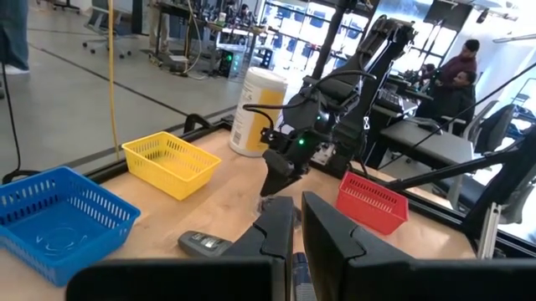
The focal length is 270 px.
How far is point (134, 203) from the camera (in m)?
0.453
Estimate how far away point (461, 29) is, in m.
4.081
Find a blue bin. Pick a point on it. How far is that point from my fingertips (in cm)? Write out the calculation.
Where the fingertips would meet: at (295, 200), depth ≈ 11.0 cm
Blue bin: at (68, 221), depth ≈ 37.7 cm
Ahead = object depth - fingertip depth = 37.7 - 11.0 = 26.7 cm
Right of the fingertips ≈ -29.4 cm
Down from the fingertips ≈ 7.8 cm
Distance = sqrt(ahead^2 + right^2 + down^2) = sqrt(26.7^2 + (-29.4)^2 + 7.8^2) = 40.5 cm
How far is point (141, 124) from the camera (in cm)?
254.8
